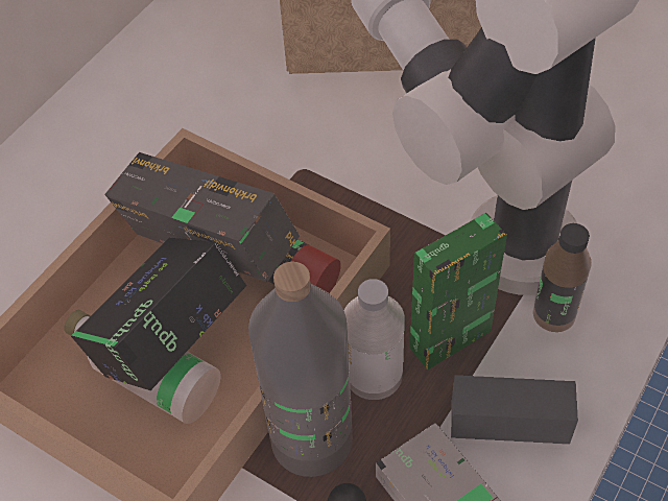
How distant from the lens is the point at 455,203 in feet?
4.224

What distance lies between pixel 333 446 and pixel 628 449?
96.3cm

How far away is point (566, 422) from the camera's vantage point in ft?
3.443

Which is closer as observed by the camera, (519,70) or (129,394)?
(519,70)

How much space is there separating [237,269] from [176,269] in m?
0.081

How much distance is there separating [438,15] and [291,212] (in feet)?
1.112

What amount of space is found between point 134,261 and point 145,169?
132 millimetres

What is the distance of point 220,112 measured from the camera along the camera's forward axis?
1393 millimetres

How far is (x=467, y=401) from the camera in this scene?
41.84 inches

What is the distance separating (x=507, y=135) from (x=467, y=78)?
2.97 inches

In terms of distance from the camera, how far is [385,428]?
43.70 inches

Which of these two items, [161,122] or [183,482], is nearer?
[183,482]

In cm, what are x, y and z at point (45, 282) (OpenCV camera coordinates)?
(-32.0, 3.5, 114.8)

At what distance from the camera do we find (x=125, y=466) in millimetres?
1094

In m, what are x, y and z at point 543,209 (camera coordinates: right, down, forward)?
(0.229, -0.045, 1.112)

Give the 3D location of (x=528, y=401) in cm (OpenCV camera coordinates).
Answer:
(20.3, 15.7, 106.0)

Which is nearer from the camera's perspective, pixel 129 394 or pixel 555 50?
pixel 555 50

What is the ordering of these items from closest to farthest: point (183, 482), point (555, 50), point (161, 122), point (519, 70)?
point (555, 50), point (519, 70), point (183, 482), point (161, 122)

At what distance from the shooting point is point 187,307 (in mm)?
1060

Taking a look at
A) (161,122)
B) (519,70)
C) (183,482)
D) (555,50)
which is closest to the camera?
(555,50)

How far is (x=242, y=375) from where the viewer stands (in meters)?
1.152

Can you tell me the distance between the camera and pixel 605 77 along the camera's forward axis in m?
1.406

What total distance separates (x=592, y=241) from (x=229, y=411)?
19.09 inches
